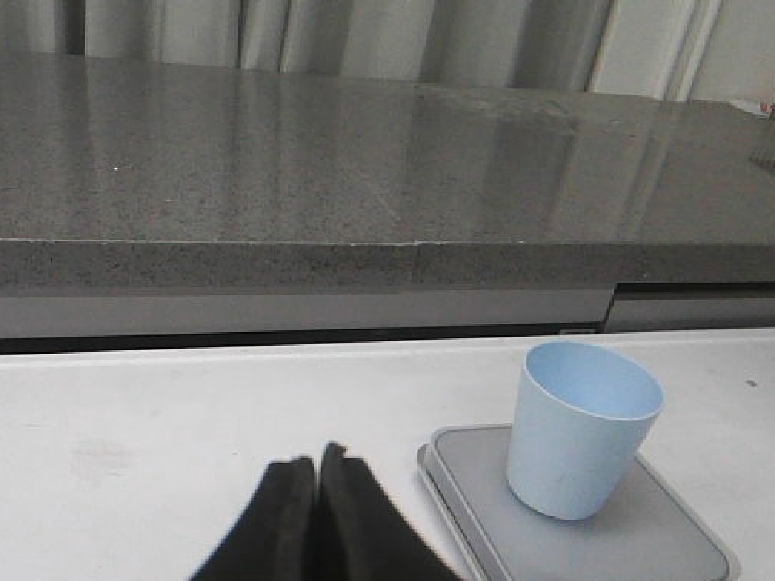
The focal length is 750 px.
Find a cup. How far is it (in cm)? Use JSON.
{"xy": [554, 457], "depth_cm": 41.1}
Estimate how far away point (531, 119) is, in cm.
106.7
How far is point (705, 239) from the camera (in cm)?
70.5
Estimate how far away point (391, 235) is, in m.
0.620
